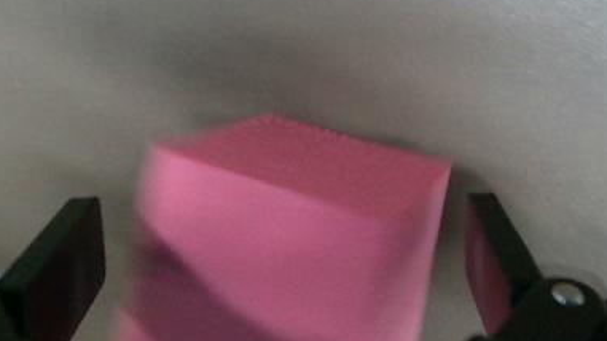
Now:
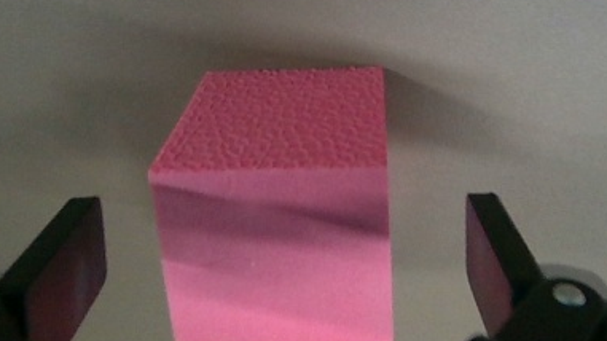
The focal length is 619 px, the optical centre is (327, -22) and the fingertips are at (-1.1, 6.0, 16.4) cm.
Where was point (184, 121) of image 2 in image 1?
[220, 133]
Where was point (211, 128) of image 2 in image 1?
[241, 145]
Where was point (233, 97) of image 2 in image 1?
[280, 135]
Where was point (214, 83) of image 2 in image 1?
[269, 121]
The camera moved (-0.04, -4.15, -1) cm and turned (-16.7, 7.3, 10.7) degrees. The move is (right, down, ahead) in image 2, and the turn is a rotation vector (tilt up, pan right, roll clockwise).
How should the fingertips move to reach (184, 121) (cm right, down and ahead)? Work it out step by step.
In image 1: (220, 133)
Lens distortion: small
Corrected for the turn = (220, 133) rotated by (16.7, -7.3, -10.7) degrees = (156, -24)
Shift in y = -24 - 121 = -145 px
Pixels from centre = -24 - (-22) = -2 px
Depth = (focal length × move down - pixels from centre × move ahead) / shift = (619 × (-4.15) - (-2) × (-1)) / (-145) = (-2568.85 - 2) / (-145) = -2570.85 / (-145) = 17.7 cm
Right of the camera = (x - centre x) × depth / focal length = (184 - 327) × 17.7 / 619 = -4.1 cm
Down from the camera = (y - centre y) × depth / focal length = (121 - (-22)) × 17.7 / 619 = 4.1 cm
From the fingertips = (right, down, depth) - fingertips = (-4.1, 4.1, 17.7) - (-1.1, 6.0, 16.4) = (-3.0, -1.9, 1.3) cm
Would the fingertips close on that exact spot? no
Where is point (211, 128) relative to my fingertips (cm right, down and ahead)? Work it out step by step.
In image 1: (241, 145)
Lens distortion: small
Corrected for the turn = (241, 145) rotated by (16.7, -7.3, -10.7) degrees = (179, -17)
Shift in y = -17 - 128 = -145 px
Pixels from centre = -17 - (-22) = 5 px
Depth = (focal length × move down - pixels from centre × move ahead) / shift = (619 × (-4.15) - 5 × (-1)) / (-145) = (-2568.85 - (-5)) / (-145) = -2563.85 / (-145) = 17.7 cm
Right of the camera = (x - centre x) × depth / focal length = (211 - 327) × 17.7 / 619 = -3.3 cm
Down from the camera = (y - centre y) × depth / focal length = (128 - (-22)) × 17.7 / 619 = 4.3 cm
From the fingertips = (right, down, depth) - fingertips = (-3.3, 4.3, 17.7) - (-1.1, 6.0, 16.4) = (-2.2, -1.7, 1.3) cm
Would the fingertips close on that exact spot? no
